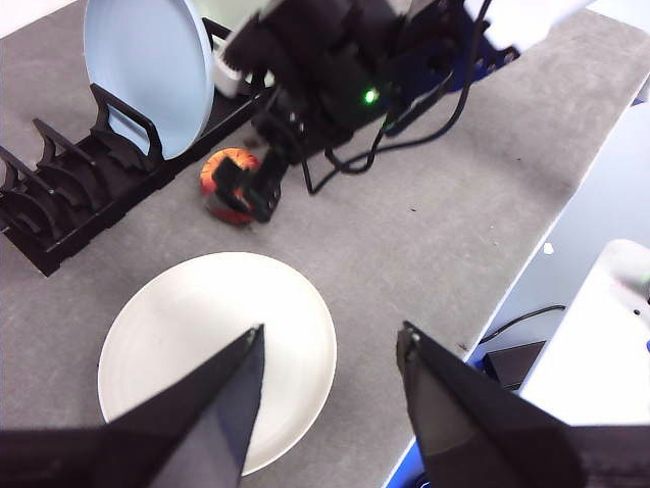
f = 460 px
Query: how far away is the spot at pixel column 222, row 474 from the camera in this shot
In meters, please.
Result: 0.096 m
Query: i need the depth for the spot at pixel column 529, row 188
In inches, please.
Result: 20.5 in
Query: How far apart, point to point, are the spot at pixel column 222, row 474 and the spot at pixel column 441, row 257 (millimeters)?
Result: 403 mm
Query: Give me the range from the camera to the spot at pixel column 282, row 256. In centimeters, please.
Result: 47.9 cm
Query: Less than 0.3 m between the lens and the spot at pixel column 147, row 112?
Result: No
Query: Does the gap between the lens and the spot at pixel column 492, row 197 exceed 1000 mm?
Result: No
